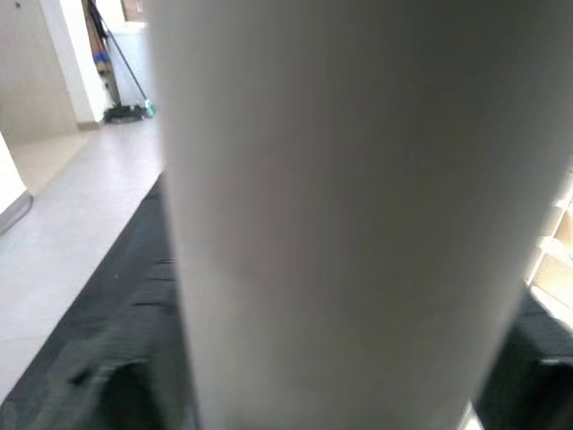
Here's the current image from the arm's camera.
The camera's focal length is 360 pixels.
Relative to the camera, the leg at [359, 206] sits at a depth of 0.045 m.
In this image, the depth of pixel [527, 15] is roughly 0.037 m.
From where the picture was taken, pixel [397, 166] is about 0.042 m away.
The distance between the lens and pixel [151, 331] is 0.061 m.
